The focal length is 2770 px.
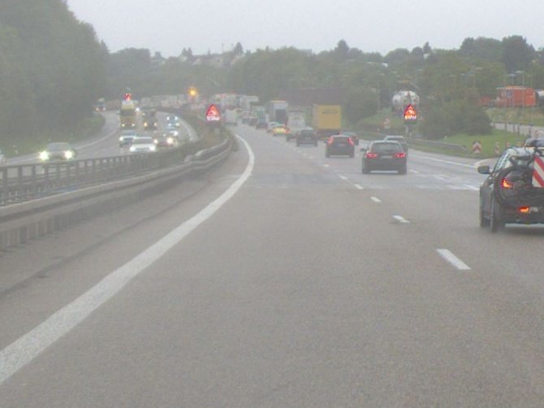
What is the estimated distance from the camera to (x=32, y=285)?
2896 centimetres

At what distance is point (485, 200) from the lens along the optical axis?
1726 inches

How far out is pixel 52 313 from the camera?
25757 mm

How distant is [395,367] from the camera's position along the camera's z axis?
19.6m

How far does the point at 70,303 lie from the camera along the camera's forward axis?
2722cm
